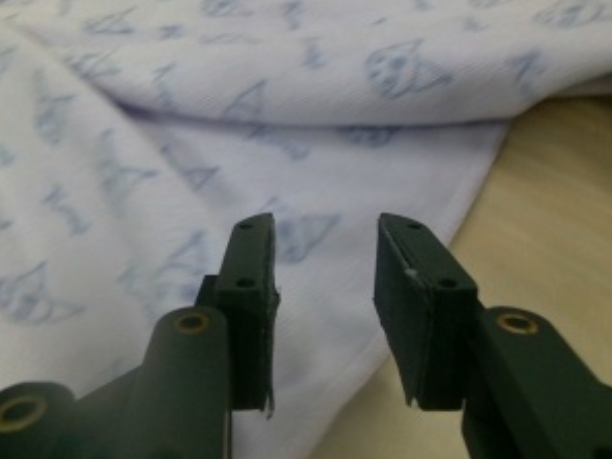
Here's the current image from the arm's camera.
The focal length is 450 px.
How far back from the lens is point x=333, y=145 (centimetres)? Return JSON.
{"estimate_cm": 18.8}

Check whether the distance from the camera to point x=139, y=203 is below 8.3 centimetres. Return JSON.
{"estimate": false}

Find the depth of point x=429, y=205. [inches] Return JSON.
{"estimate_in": 6.7}

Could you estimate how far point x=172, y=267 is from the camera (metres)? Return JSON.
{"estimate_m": 0.159}

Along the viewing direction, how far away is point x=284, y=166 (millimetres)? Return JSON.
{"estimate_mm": 185}

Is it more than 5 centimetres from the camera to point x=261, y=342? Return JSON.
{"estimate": true}

